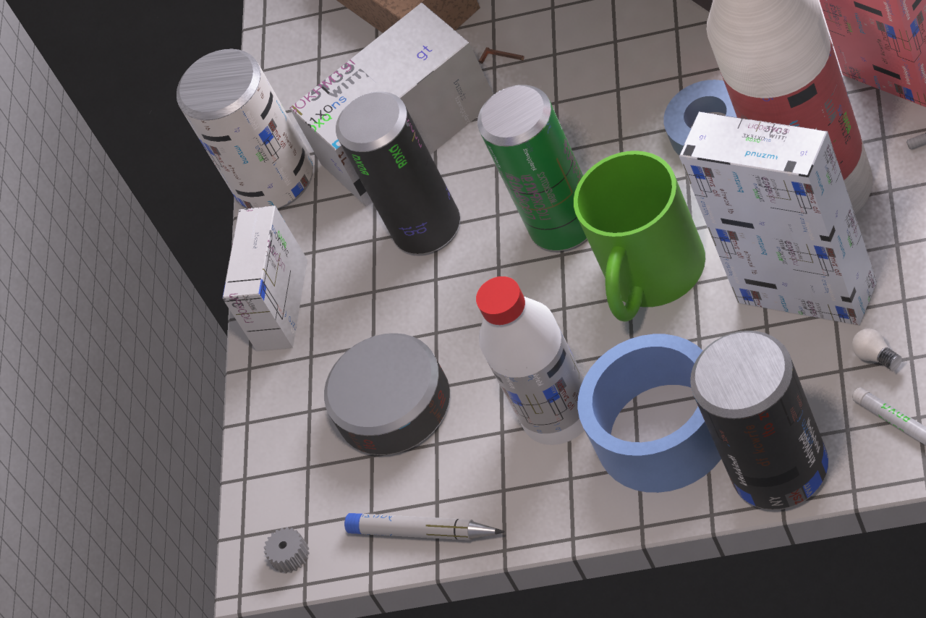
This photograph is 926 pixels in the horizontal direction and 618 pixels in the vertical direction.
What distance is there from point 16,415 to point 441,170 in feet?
2.082

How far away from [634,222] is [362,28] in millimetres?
332

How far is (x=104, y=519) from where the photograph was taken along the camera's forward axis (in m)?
2.740

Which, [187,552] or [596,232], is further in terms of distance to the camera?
[187,552]

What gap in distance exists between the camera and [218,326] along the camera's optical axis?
125.01 inches

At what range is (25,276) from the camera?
2.662 m

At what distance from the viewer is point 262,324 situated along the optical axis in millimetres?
2047

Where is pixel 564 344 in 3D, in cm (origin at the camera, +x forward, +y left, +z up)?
(189.7, -6.8, -2.4)

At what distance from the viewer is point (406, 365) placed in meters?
1.983

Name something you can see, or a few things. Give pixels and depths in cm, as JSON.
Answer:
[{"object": "mug", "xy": [646, 251], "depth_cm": 193.9}, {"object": "can", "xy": [759, 420], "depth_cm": 177.6}]

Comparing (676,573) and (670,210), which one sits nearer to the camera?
(670,210)

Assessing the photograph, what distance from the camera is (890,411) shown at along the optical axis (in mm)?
1870

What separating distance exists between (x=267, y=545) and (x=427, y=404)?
148 mm

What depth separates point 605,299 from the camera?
200.7 centimetres

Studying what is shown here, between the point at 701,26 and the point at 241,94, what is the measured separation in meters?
0.351

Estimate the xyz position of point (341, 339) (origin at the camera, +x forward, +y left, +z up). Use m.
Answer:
(2.059, 0.088, -0.022)

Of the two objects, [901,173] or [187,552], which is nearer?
[901,173]

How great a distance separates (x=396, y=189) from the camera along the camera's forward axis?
201.4 centimetres
